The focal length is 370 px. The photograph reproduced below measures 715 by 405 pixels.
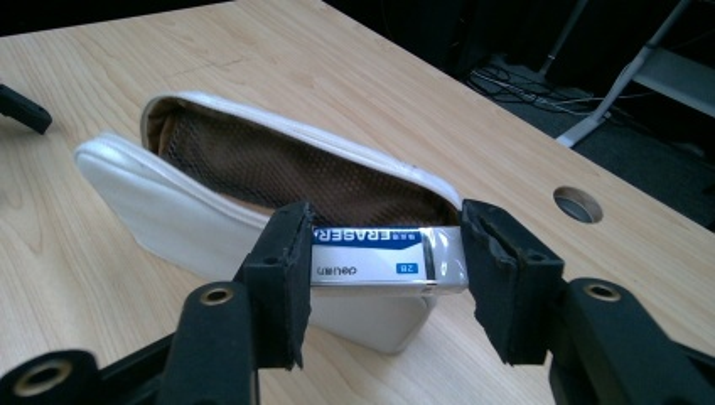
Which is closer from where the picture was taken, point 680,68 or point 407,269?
point 407,269

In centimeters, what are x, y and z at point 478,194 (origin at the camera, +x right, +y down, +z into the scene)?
(11.7, -0.7, 35.3)

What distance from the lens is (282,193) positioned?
23.5 cm

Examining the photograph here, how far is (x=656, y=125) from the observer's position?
1.855m

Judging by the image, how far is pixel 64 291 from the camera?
9.17 inches

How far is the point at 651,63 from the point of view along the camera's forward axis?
1.619 metres

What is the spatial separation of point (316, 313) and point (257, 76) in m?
0.309

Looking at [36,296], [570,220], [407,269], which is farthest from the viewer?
[570,220]

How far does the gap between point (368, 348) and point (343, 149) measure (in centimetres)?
13.0

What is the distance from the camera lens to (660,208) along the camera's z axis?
383 mm

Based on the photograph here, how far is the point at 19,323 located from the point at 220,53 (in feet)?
1.138

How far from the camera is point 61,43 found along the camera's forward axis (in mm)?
412

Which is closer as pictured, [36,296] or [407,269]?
[407,269]

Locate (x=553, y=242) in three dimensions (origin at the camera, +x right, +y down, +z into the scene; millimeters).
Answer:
(177, 36, 327)

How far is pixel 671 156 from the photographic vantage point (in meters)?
1.774

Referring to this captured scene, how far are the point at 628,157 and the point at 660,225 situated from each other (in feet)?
5.478

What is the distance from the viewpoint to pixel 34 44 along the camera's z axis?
403 millimetres

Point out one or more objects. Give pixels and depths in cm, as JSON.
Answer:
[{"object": "white eraser", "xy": [383, 260], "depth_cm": 8.6}]
